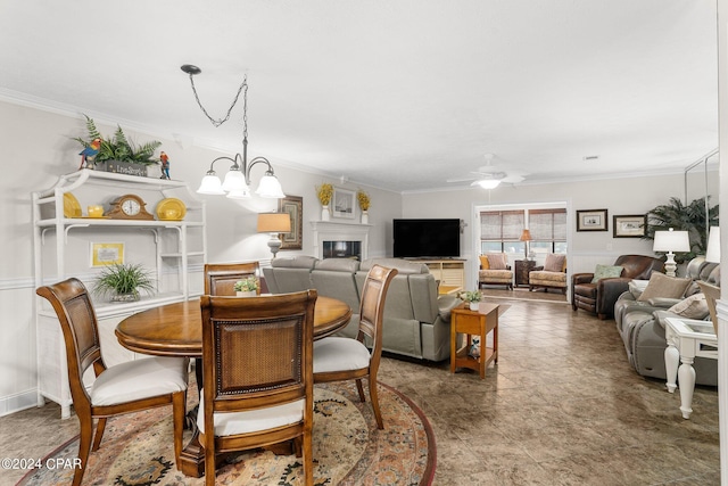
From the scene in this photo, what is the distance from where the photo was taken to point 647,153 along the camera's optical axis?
485 cm

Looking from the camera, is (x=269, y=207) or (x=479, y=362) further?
(x=269, y=207)

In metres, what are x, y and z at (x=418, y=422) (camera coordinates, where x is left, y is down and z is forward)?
(-0.36, 1.21, 2.50)

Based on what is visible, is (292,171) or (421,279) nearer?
(421,279)

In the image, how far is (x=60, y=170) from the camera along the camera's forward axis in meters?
3.01

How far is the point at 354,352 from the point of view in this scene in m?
2.35

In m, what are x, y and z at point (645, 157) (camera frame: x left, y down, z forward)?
(-3.89, -1.18, 5.12)

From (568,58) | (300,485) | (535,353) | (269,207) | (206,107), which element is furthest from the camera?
(269,207)

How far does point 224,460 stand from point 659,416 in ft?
9.32

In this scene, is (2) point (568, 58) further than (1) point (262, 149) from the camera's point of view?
No

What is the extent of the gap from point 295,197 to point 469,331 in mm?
3136

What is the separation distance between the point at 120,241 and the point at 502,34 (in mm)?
3456

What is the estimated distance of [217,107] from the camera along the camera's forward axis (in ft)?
10.0

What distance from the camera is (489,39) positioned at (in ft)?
6.75

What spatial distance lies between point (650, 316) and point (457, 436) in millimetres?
2269

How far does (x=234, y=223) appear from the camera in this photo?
454 cm

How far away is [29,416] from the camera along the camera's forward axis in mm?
2693

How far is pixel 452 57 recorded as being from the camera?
2.27 metres

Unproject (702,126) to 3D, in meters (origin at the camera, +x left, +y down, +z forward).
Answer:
(-3.37, -1.16, 3.70)

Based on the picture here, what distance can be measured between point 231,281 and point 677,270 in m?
6.60

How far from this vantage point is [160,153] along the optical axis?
12.1 ft

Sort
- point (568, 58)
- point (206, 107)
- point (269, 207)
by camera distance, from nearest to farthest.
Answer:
point (568, 58)
point (206, 107)
point (269, 207)

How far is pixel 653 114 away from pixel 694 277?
7.37 feet
